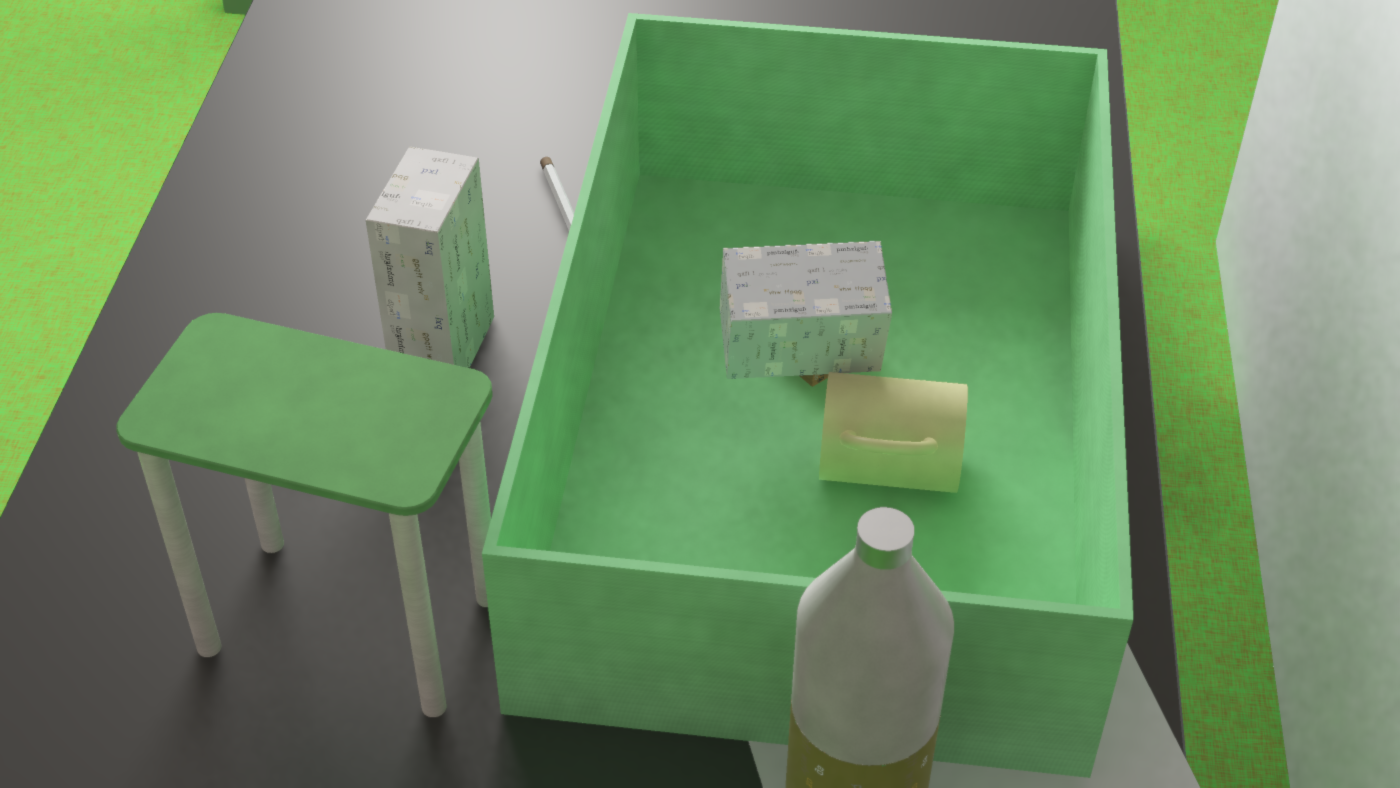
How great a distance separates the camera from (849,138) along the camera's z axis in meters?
1.642

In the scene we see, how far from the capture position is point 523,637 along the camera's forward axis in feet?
4.012

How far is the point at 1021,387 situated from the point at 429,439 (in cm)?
54.9

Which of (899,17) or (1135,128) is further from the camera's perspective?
(1135,128)

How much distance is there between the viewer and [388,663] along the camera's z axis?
131.7 centimetres

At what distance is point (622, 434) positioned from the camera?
1.471 meters

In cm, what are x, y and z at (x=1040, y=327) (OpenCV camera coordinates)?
(28.3, -5.5, 156.0)

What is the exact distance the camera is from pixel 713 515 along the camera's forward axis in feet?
4.632

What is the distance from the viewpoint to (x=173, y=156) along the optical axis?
10.544 ft

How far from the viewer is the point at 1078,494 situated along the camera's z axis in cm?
140.1

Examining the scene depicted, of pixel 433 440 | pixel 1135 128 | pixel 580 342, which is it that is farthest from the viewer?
pixel 1135 128

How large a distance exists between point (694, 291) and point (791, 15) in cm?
42.9

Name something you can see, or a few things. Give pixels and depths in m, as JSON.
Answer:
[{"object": "bottle", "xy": [869, 666], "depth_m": 1.019}, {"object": "mug", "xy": [893, 432], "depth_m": 1.377}]

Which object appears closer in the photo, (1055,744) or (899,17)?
(1055,744)

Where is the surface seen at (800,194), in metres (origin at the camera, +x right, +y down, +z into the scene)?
(0.090, -0.179, 1.682)

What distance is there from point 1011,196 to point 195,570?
0.792 metres

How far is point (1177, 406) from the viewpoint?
280.2 centimetres

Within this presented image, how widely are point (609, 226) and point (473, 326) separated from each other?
0.138m
